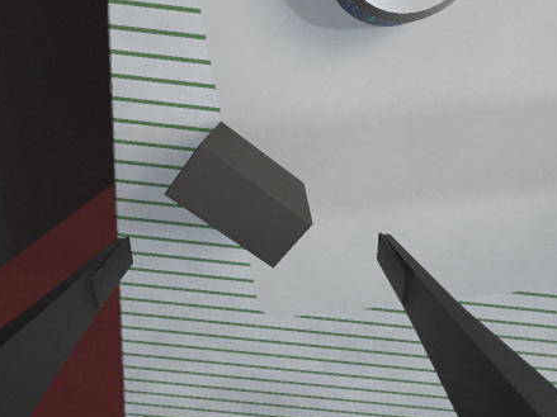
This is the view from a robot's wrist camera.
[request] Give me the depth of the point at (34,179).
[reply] 690 mm.
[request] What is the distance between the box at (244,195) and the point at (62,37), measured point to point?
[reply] 766 mm.
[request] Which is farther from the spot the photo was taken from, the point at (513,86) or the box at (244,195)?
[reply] The point at (513,86).
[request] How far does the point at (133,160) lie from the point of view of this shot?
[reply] 254 mm.
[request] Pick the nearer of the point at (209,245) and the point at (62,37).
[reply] The point at (209,245).
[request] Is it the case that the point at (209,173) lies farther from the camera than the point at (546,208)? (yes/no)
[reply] No.
